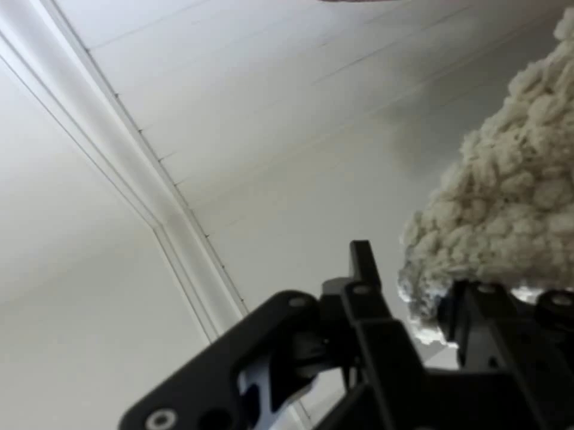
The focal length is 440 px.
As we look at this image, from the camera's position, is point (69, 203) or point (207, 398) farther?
point (69, 203)

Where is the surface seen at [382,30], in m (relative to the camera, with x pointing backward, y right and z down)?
(-0.759, 0.168, -0.323)

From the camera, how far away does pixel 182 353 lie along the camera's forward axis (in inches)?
31.53

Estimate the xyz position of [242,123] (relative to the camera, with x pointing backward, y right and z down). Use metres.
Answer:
(-0.792, -0.079, -0.163)

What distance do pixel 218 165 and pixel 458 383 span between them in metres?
0.788

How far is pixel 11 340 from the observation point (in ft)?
2.785

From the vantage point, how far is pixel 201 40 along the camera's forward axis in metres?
0.636

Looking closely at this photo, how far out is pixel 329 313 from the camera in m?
0.123

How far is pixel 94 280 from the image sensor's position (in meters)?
0.873

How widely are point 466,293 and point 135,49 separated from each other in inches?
23.48

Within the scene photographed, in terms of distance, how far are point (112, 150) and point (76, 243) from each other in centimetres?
24.2

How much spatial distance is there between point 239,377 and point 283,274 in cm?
73.7

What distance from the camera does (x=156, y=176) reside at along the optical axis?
2.600 ft

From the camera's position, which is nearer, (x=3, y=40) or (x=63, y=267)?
(x=3, y=40)

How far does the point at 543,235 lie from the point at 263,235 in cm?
74.3

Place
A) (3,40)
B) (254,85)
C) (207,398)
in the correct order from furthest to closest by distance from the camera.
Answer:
(254,85)
(3,40)
(207,398)

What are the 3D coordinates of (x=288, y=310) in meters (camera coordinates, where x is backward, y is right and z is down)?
(-0.114, 0.000, 0.025)

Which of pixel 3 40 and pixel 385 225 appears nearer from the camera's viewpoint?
pixel 3 40

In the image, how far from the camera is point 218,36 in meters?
0.642

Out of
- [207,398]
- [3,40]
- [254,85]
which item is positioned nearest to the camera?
[207,398]

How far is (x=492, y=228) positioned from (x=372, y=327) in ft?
0.184

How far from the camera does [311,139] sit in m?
0.898

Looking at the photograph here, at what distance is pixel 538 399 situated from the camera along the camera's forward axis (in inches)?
2.87
